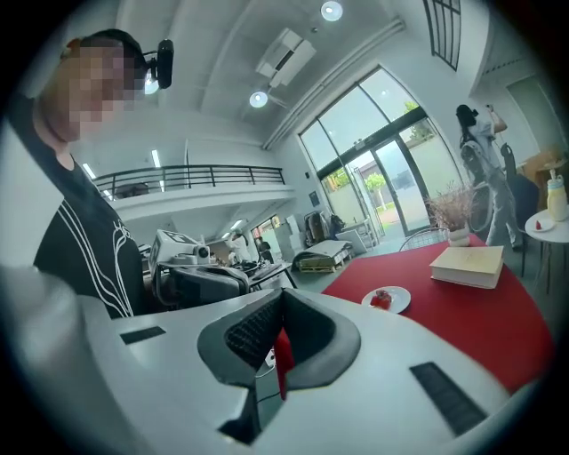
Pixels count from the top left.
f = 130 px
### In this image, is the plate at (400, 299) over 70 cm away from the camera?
nope

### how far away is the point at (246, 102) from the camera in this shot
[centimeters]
350.8 cm

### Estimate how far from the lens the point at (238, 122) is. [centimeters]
428.6 cm

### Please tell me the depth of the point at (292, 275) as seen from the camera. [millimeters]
3477 mm

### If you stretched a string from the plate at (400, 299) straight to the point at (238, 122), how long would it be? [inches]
242.9 in

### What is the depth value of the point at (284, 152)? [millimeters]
4700 mm

